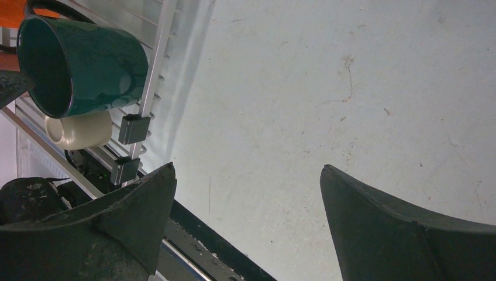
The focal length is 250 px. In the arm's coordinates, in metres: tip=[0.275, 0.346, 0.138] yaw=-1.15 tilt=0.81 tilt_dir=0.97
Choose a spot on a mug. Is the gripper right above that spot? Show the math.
Mug: at (79, 132)
Spot straight below the gripper: (307, 132)
Offset right in the image: about -0.250 m
Offset up in the image: about -0.008 m
Image right, in the arm's axes = (cos(yaw), sin(yaw)) = (cos(-1.15), sin(-1.15)) = (0.408, -0.913)
Image up, in the arm's axes = (-sin(yaw), cos(yaw)) = (0.913, 0.408)
Move = offset right * image right + offset up * image up = -0.250 * (0.408, -0.913) + (-0.008) * (0.913, 0.408) = (-0.109, 0.225) m
Goal = tip + move = (0.275, 0.346) + (-0.109, 0.225) = (0.166, 0.571) m
Distance to move = sqrt((-0.109)^2 + 0.225^2) = 0.250 m
Lined up (within 0.02 m)? 0.250 >= 0.02, so no
